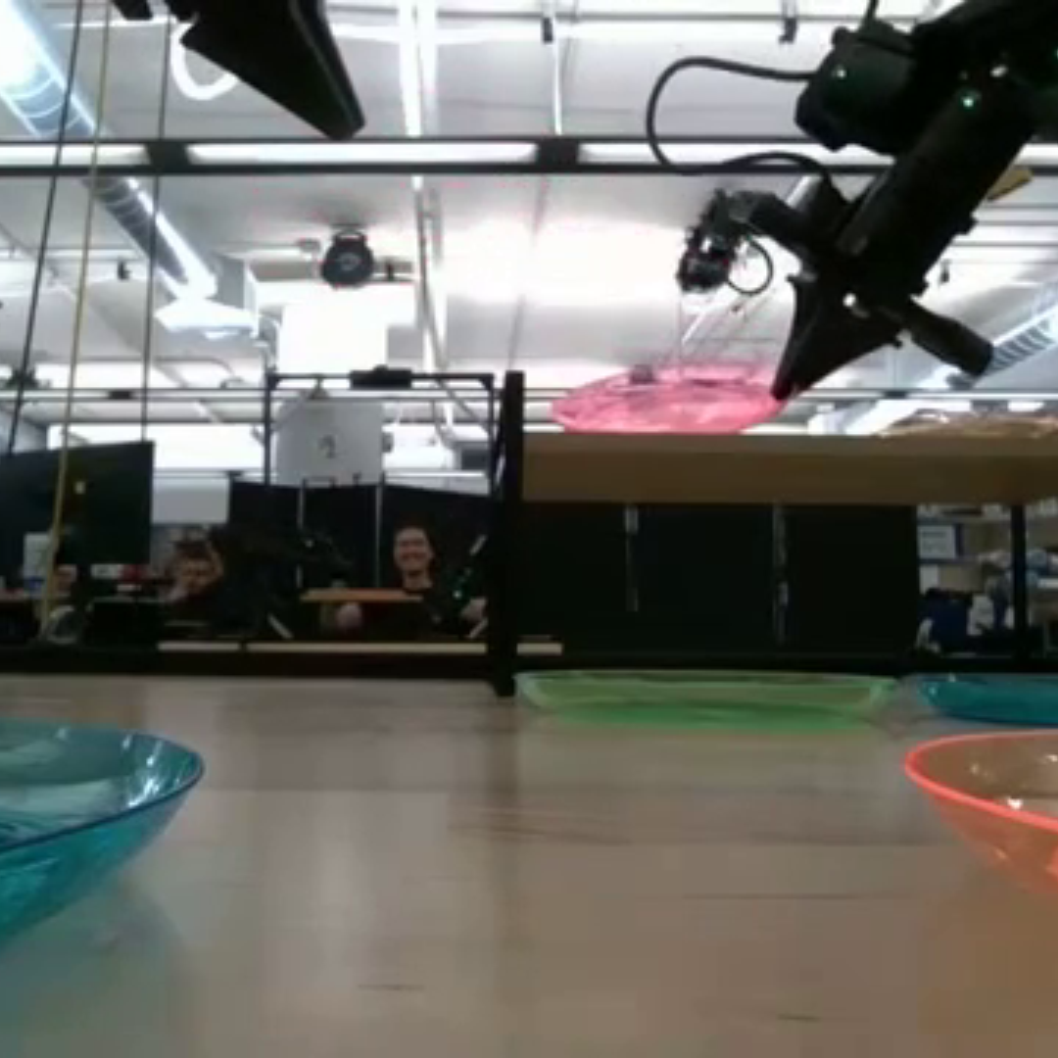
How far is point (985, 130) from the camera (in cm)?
54.0
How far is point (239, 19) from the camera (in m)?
0.414
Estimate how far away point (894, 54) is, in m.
0.585
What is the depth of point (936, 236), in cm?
56.3
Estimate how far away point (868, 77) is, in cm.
58.5
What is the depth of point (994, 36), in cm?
53.8
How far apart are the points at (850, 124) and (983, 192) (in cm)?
9.3
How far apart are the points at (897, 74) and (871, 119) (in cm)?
2.7
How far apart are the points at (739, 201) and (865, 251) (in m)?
0.080
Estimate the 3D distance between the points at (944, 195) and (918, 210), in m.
0.015
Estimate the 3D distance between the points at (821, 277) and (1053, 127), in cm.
13.9
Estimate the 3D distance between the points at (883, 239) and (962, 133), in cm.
6.8
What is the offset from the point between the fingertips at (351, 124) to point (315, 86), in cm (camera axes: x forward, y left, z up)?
-2.7, 1.3, 0.6
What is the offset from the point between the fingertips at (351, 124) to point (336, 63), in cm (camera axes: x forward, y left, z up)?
0.2, 0.7, 3.0
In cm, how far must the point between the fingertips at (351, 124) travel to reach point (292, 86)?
3.7
